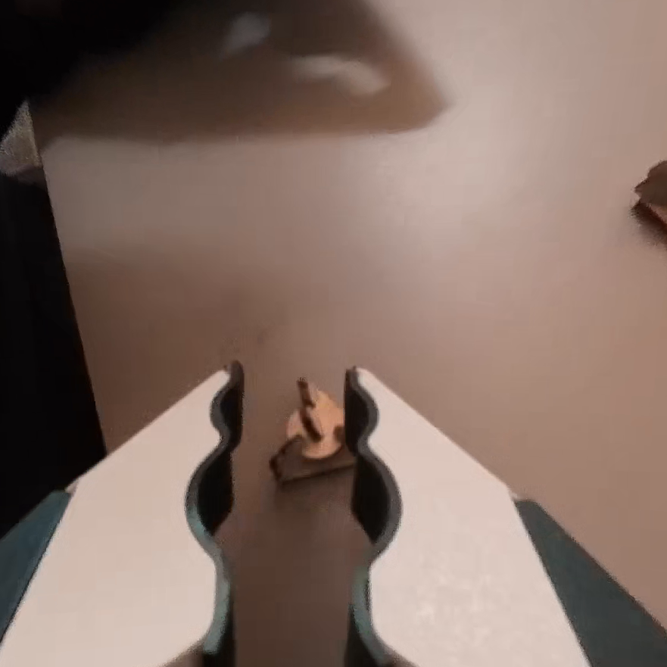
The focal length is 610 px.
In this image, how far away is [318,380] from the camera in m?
0.193

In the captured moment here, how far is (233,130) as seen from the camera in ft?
0.817

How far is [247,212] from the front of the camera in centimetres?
23.0

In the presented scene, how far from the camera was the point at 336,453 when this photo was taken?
179 mm

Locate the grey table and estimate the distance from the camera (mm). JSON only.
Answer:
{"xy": [514, 54], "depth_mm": 242}

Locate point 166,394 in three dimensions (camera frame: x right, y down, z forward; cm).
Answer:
(-5.7, 2.2, 20.0)

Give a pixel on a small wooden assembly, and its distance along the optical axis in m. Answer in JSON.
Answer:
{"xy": [310, 440], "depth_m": 0.180}

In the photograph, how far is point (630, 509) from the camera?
0.531ft

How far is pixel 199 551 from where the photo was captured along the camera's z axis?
0.079 meters

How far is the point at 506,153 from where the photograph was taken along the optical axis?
0.223m

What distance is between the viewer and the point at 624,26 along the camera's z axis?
239 millimetres

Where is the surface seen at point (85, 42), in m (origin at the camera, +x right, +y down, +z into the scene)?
(-0.112, -0.124, 0.288)
